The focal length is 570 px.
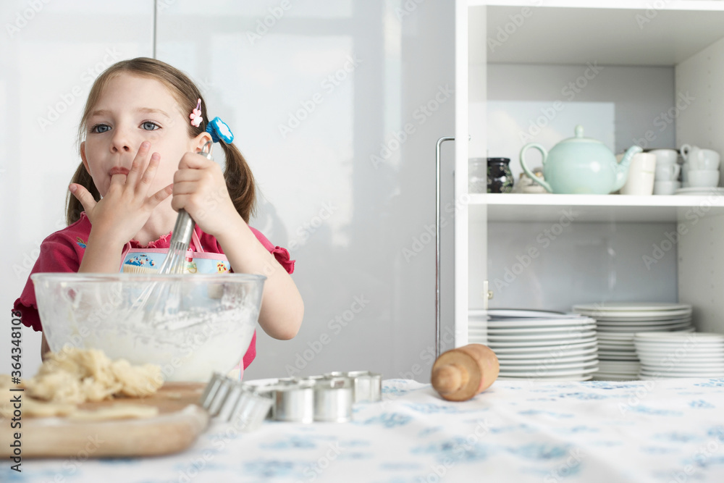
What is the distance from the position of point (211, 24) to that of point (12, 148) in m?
0.69

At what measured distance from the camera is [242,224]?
833 mm

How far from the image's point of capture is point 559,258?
1.52 meters

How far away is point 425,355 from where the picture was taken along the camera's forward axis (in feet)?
5.40

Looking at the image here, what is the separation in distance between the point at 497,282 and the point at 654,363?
43cm

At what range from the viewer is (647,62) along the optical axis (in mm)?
1513

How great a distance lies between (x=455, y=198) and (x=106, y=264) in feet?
2.15

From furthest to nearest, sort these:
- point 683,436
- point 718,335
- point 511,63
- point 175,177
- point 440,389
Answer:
point 511,63 → point 718,335 → point 175,177 → point 440,389 → point 683,436

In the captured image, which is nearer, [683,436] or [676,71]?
[683,436]

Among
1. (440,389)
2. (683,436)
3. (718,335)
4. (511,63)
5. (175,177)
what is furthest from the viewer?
(511,63)

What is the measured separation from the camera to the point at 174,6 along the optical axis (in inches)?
65.6

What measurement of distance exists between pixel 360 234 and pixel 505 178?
0.53 m

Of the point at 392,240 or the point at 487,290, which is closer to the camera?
the point at 487,290

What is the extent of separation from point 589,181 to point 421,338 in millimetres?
682

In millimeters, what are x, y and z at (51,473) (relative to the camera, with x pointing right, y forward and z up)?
(-158, 290, -119)

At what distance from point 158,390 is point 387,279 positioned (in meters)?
1.26

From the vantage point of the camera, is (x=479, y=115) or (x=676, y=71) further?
(x=676, y=71)

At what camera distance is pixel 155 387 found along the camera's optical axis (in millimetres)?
400

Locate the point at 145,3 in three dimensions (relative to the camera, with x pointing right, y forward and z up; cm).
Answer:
(-64, 168, 70)

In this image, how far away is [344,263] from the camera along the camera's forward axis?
1653 mm

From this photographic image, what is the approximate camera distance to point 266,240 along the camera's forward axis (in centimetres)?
117

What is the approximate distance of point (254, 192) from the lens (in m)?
1.28

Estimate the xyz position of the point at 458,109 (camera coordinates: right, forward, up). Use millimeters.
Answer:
(191, 1121, 260)
